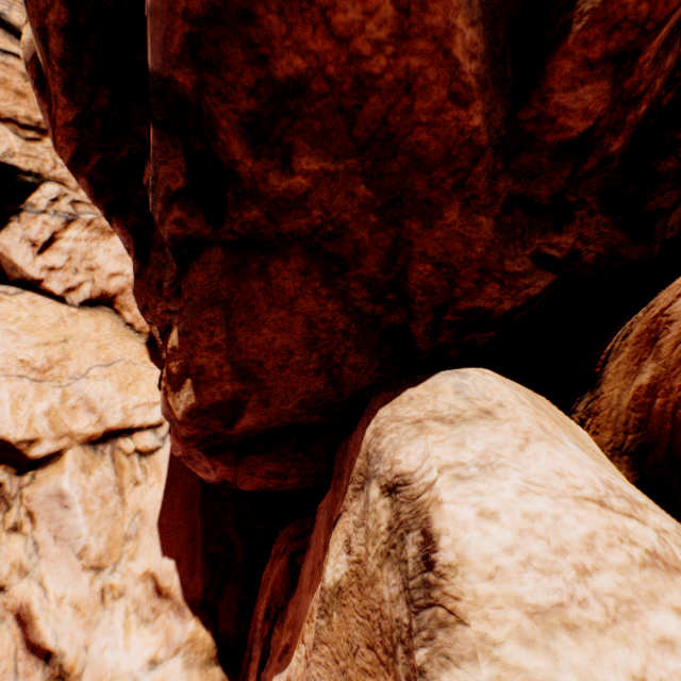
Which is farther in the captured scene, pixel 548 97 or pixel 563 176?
pixel 563 176

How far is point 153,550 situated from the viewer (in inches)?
345

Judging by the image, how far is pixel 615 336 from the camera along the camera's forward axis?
348 cm

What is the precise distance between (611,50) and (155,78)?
12.3 ft

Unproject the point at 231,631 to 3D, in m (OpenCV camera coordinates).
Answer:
(-2.43, 6.49, 7.59)

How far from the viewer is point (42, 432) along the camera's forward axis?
10547mm

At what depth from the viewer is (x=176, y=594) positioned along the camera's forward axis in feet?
25.6

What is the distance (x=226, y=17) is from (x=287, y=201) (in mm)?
1310

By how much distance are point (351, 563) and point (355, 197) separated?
129 inches

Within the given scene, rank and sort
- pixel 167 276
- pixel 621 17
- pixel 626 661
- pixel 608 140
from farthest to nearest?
pixel 167 276
pixel 608 140
pixel 621 17
pixel 626 661

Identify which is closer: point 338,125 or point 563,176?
point 338,125

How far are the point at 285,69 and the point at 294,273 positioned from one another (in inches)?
74.9

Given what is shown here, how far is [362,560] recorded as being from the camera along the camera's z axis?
7.82 feet

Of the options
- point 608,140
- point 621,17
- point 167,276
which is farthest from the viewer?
point 167,276

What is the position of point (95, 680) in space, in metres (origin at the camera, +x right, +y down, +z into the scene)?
(-5.32, 7.37, 7.38)

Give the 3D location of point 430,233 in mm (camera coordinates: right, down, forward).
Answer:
(995, -1184, 3770)

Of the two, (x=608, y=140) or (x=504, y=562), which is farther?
(x=608, y=140)

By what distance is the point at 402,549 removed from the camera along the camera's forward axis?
1.87m

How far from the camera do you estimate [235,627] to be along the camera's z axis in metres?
7.68

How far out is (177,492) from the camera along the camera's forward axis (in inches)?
384

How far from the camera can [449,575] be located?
58.7 inches

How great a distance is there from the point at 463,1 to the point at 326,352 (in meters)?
3.32

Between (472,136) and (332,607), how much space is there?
4.14 metres
